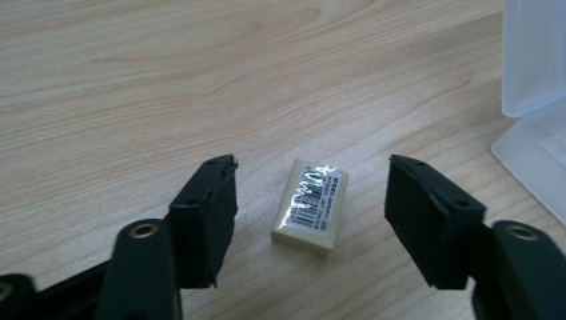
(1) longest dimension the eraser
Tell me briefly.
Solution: Around 3.3cm, longest side.
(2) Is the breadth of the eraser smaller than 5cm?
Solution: Yep.
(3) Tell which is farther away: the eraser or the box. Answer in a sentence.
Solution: The box lies farther out.
